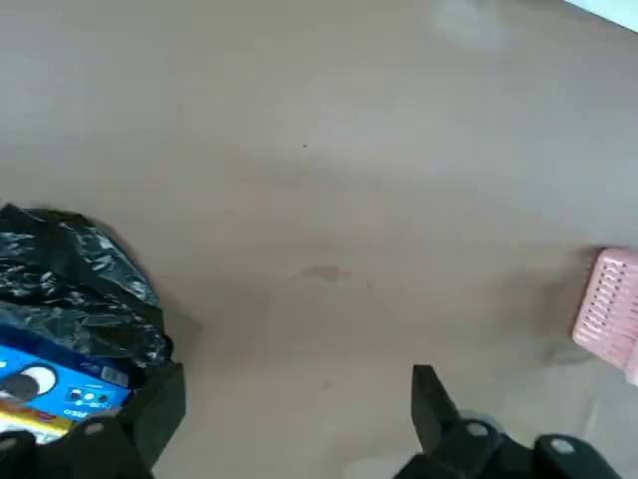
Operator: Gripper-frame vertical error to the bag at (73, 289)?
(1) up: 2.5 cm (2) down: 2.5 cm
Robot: (2)
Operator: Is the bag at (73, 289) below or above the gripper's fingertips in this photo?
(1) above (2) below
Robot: (1)
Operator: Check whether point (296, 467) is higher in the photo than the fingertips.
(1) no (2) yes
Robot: (1)
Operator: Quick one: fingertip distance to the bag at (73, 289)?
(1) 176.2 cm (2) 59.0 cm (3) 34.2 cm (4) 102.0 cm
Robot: (3)
